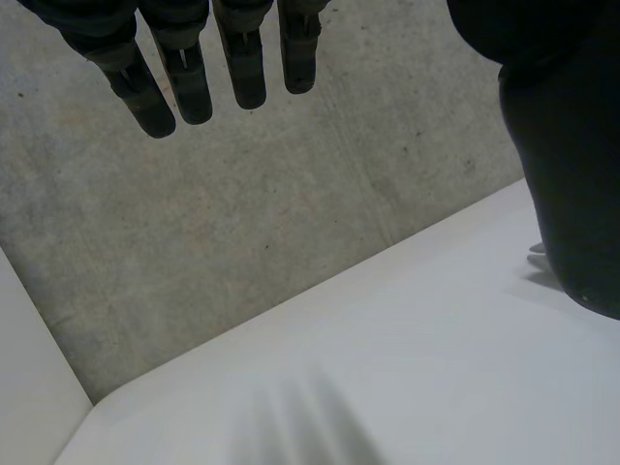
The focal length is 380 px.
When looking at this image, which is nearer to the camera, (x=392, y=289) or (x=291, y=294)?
(x=392, y=289)

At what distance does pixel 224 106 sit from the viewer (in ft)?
2.053

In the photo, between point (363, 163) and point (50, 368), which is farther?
point (363, 163)

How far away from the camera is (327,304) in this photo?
541 mm

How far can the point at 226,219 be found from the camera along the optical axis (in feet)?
2.081

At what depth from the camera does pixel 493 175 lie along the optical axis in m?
0.745

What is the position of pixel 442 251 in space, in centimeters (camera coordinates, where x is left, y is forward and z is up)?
(-18.5, 53.6, -2.2)

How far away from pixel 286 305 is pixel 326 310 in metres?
0.130

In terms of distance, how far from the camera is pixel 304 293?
2.147ft

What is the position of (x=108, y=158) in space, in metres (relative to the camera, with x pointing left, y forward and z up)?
(0.316, 0.591, 0.121)

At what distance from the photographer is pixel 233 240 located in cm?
63.9

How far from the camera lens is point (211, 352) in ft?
1.860

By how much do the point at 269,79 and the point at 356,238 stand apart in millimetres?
312

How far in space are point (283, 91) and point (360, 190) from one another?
217 mm

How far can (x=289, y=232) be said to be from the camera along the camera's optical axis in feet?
2.161

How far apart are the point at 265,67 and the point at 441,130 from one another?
13.44 inches

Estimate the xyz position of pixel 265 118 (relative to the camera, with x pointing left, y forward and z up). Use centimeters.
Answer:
(7.6, 64.1, 19.8)

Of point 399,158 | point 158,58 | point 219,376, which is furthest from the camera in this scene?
point 399,158

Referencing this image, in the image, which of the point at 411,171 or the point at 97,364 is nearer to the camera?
the point at 97,364

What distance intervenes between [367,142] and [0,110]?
0.574m

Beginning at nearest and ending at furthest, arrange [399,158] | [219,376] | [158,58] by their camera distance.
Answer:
1. [219,376]
2. [158,58]
3. [399,158]

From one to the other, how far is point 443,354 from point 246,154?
1.518 ft

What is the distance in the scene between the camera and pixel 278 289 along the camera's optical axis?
659mm
